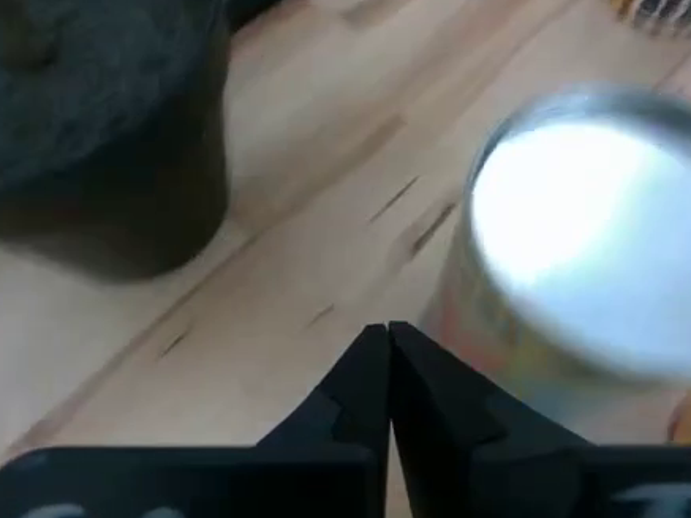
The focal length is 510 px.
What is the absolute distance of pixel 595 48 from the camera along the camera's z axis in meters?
0.26

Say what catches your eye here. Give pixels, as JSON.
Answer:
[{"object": "white-topped can", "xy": [633, 226]}]

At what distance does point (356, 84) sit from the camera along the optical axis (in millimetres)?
250

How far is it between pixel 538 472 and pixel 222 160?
0.554 ft

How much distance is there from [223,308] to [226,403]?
37 millimetres

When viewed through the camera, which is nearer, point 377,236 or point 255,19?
point 377,236

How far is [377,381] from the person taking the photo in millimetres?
77

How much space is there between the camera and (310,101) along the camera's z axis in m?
0.25

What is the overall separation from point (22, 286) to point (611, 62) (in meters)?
0.29

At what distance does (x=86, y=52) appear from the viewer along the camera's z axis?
14.5 centimetres

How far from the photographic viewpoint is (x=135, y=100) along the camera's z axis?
129 mm

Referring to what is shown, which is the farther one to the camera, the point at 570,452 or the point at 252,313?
the point at 252,313

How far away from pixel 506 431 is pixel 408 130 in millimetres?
193

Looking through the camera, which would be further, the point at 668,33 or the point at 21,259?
the point at 668,33

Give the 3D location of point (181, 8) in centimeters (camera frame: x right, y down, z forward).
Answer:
(-4.7, -7.2, 14.5)

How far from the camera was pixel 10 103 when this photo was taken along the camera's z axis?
5.51 inches

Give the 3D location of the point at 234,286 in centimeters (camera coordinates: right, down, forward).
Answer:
(-4.5, 1.1, 20.6)

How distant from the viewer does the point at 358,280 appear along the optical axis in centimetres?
20.6
